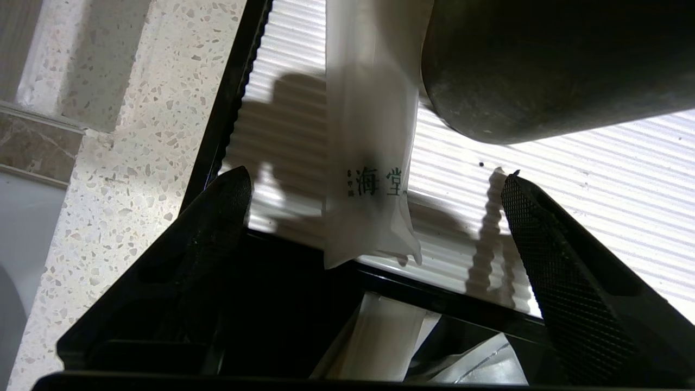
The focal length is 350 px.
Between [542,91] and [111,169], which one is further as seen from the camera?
[111,169]

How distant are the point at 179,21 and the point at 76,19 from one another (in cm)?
5.2

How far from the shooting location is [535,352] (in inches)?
7.12

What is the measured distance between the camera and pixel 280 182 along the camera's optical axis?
0.145m

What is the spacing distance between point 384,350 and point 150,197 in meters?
0.156

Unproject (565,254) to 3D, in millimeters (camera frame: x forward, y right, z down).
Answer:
(87, 54, 14)

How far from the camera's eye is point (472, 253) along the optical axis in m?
0.141

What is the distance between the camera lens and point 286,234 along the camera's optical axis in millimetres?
144

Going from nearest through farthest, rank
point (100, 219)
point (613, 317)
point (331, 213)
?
point (613, 317), point (331, 213), point (100, 219)

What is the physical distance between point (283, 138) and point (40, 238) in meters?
0.458

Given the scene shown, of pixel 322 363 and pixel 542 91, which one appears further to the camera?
pixel 322 363

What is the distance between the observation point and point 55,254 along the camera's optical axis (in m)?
0.201

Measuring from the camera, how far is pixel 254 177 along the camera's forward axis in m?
0.146

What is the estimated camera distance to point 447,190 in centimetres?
14.2

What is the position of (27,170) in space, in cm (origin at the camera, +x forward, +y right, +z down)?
(46.2, -42.3, -3.8)

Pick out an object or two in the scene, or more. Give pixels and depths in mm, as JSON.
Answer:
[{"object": "box", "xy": [570, 163], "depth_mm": 141}]

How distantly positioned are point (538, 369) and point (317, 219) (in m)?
0.144

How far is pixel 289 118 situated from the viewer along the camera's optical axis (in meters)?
0.146
